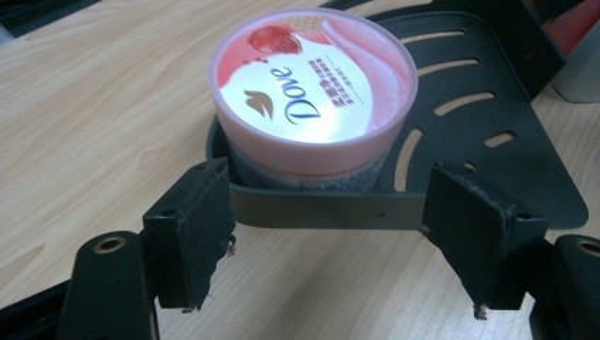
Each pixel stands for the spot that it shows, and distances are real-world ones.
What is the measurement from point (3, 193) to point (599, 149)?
1.280ft

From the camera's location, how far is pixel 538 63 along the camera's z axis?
0.23 metres

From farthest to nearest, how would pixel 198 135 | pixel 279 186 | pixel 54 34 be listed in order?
pixel 54 34, pixel 198 135, pixel 279 186

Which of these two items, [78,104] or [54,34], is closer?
[78,104]

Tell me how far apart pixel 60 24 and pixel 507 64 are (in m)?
0.39

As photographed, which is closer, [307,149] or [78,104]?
[307,149]

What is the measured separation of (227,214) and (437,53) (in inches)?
9.86

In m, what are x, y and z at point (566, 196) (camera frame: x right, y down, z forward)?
(0.165, 0.016, 0.189)

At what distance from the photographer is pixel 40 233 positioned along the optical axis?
0.17 m

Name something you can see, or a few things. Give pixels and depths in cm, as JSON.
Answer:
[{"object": "tub", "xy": [316, 99], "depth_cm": 13.1}]

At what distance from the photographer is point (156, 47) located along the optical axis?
0.859ft

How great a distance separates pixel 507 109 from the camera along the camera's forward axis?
228 mm

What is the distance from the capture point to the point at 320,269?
164 mm

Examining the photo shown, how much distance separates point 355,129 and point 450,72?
0.17 meters

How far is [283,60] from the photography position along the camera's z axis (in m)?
0.14

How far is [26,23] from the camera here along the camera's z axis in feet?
3.99

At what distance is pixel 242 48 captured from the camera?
0.489 feet

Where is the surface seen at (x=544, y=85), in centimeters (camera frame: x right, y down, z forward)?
(17.6, -6.1, 21.9)
